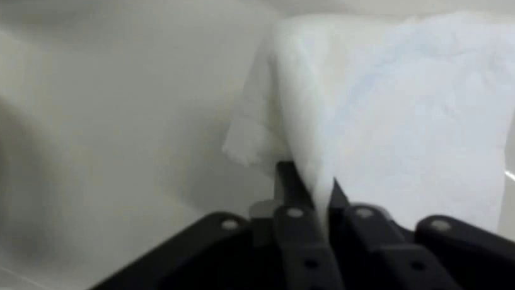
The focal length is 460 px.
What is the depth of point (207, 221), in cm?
12.2
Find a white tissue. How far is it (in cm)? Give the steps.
Location: (380, 98)
Edge pixels: (245, 89), (508, 129)
Apparent size = √((508 − 245)² + (129 − 89)²) = 266 px
Real size ≈ 9.8 cm
Depth = focal length × real size ÷ apparent size = 460 × 9.8 ÷ 266 = 16.9 cm
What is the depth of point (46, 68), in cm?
26.1
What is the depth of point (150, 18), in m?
0.252
